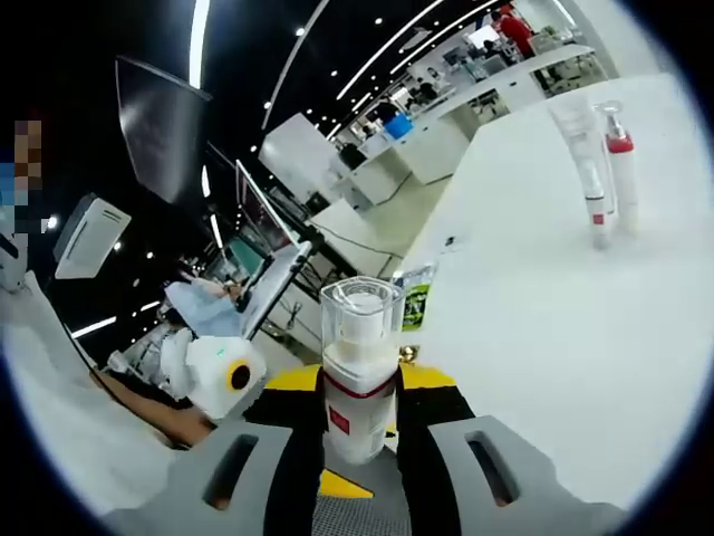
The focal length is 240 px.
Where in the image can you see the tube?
(585, 168)

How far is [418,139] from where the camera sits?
239.3 centimetres

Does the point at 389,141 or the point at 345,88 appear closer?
the point at 389,141

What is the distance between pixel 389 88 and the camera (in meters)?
4.50

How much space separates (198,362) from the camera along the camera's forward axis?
0.429 feet

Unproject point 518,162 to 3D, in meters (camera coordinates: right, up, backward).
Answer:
(0.397, 0.252, -0.451)

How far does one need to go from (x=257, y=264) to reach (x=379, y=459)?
1.34 metres

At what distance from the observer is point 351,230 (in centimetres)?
206.1

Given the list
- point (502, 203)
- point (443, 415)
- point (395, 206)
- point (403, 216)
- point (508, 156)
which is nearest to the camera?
point (443, 415)

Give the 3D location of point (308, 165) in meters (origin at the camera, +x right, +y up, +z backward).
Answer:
(-0.956, 1.843, -4.130)

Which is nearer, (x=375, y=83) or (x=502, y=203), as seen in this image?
(x=502, y=203)

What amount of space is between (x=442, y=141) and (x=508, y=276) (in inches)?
98.26

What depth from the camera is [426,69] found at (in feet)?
12.44

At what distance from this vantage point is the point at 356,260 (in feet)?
6.81

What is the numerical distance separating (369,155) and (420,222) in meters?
1.51

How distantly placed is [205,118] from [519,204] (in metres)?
0.62

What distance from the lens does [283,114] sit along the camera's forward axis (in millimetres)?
3872

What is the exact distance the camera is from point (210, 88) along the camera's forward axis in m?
1.84
